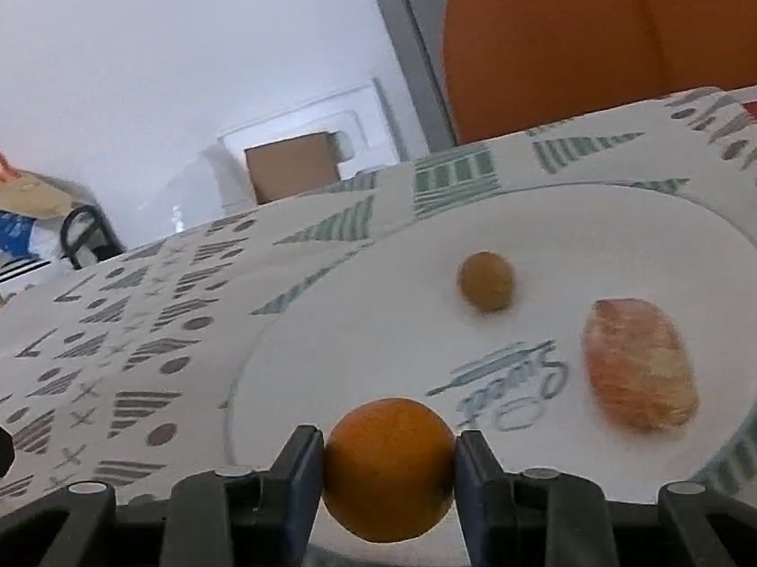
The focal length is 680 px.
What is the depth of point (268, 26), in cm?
163.8
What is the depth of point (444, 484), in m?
0.13
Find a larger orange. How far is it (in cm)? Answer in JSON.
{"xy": [391, 470], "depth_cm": 12.9}
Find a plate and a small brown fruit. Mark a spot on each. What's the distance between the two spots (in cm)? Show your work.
Plate: at (337, 308), depth ~ 31.0 cm
Small brown fruit: at (485, 280), depth ~ 29.9 cm
Difference across the image ~ 6.8 cm
Depth difference = 31.0 - 29.9 = 1.1 cm
Total distance = sqrt(difference across the image**2 + depth difference**2) = sqrt(6.8**2 + 1.1**2) = 6.9 cm
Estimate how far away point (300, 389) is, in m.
0.28
